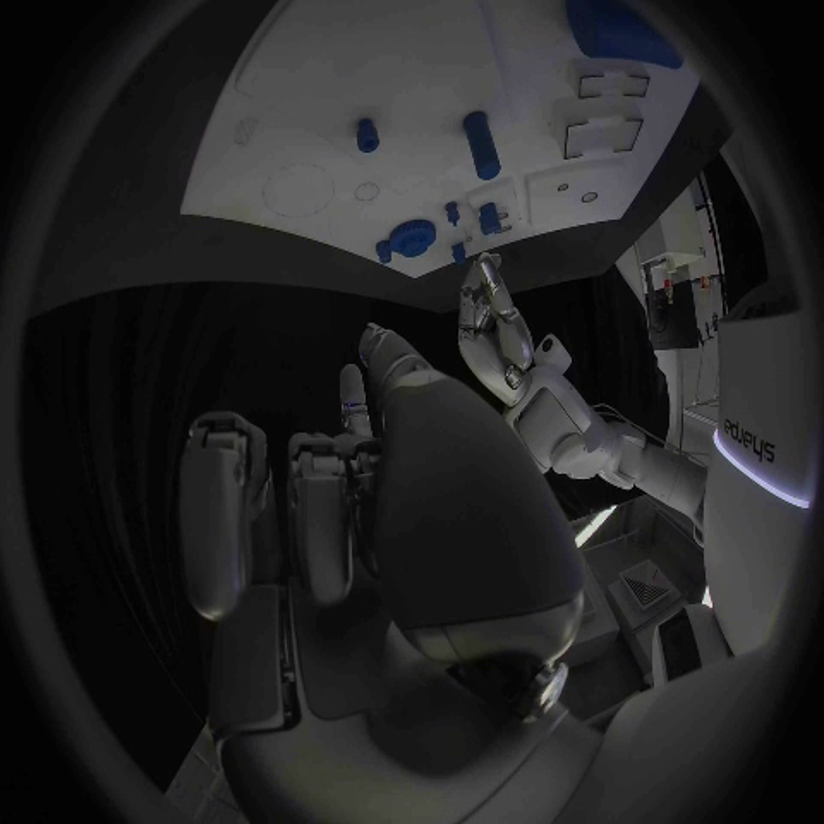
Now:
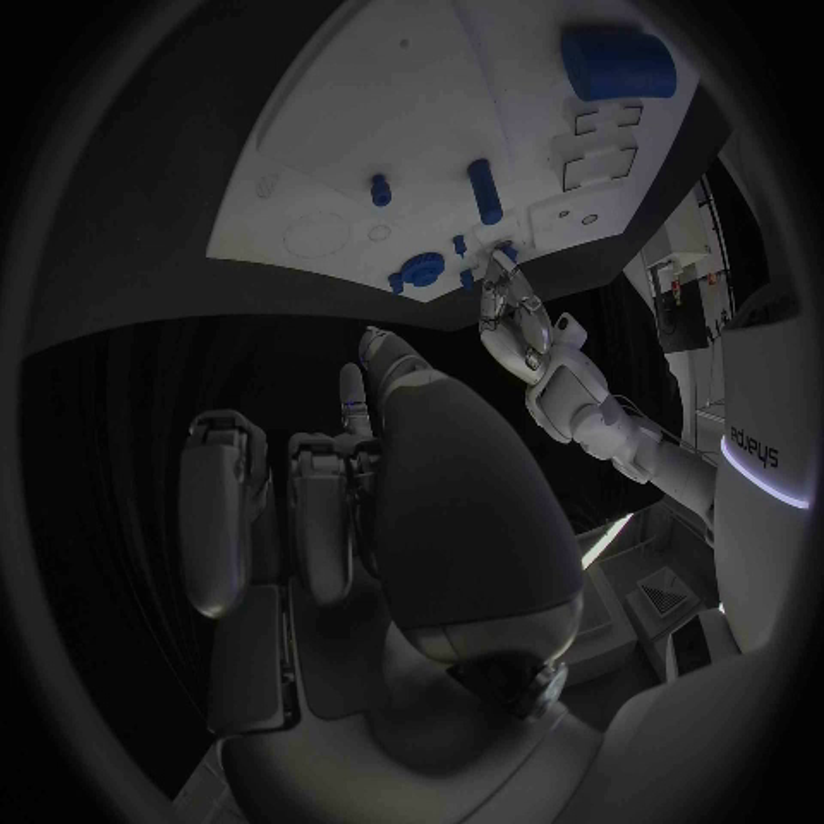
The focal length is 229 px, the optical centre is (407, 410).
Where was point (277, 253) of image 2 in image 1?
[256, 210]
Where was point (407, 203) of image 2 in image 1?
[397, 157]
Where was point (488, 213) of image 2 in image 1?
[485, 166]
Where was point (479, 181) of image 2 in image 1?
[476, 136]
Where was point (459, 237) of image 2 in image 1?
[452, 204]
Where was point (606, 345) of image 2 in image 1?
[596, 336]
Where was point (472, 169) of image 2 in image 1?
[469, 121]
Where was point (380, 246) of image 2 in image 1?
[367, 208]
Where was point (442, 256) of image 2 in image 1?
[433, 224]
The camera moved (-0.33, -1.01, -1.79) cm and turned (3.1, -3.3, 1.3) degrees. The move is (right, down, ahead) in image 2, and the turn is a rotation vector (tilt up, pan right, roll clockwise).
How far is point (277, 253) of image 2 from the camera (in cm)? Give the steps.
In image 1: (256, 210)
Lens distortion: too large to triangulate
Depth ~ 18.1 cm
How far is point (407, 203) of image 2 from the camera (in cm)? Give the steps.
In image 1: (397, 157)
Lens distortion: too large to triangulate
Depth ~ 15.6 cm
